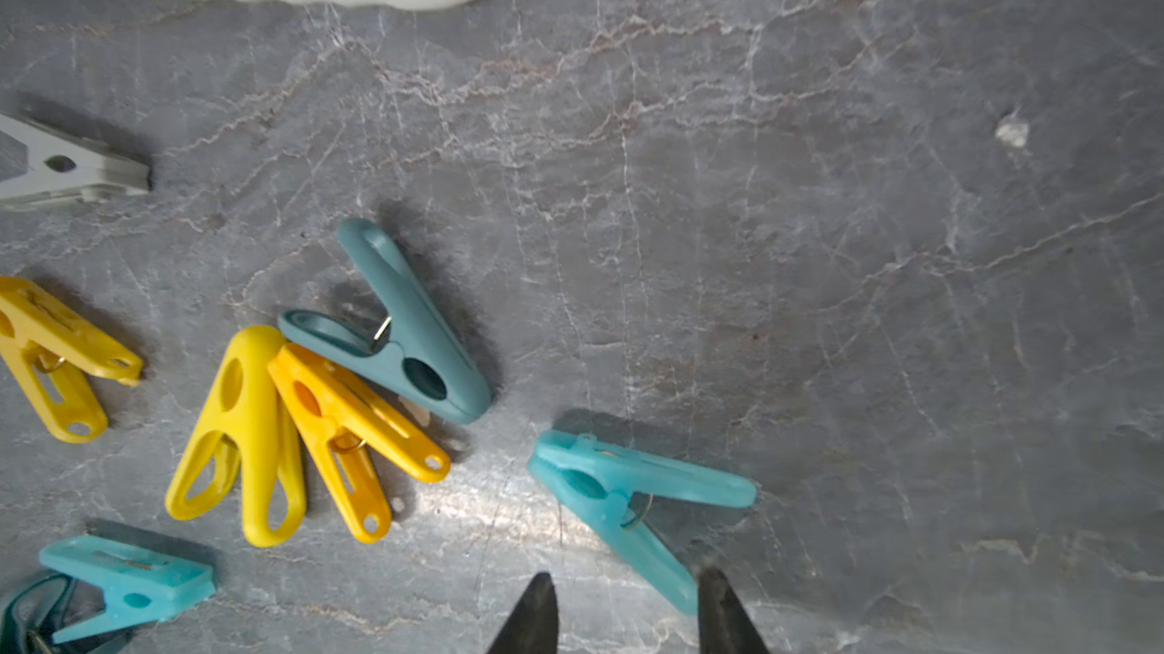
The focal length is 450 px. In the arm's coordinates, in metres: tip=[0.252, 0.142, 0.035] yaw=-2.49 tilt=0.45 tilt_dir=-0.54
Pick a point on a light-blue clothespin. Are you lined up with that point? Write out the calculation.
Light-blue clothespin: pixel (613, 492)
Spot straight below the gripper: (632, 561)
Error right in the image ≈ -0.005 m
Error up in the image ≈ 0.016 m
Image right, in the arm's axes = (cos(yaw), sin(yaw)) = (cos(-2.49), sin(-2.49)) = (-0.795, -0.606)
Image up, in the arm's axes = (-sin(yaw), cos(yaw)) = (0.606, -0.795)
Move = error right × image right + error up × image up = -0.005 × (-0.795, -0.606) + 0.016 × (0.606, -0.795) = (0.014, -0.010) m
Goal = tip + move = (0.252, 0.142) + (0.014, -0.010) = (0.266, 0.132) m
Length of the move = √(0.014² + (-0.010)²) = 0.017 m
Lined up (within 0.02 m)? 0.017 < 0.02, so yes
